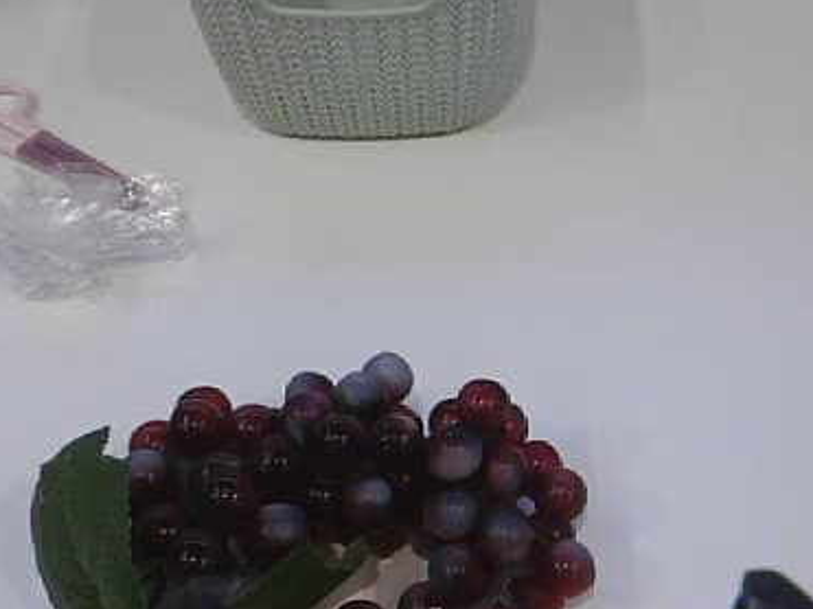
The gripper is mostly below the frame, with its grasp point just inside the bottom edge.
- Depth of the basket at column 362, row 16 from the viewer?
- 43.9 centimeters
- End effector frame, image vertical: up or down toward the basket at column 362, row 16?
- Up
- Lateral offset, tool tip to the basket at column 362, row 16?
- 3.9 centimeters left
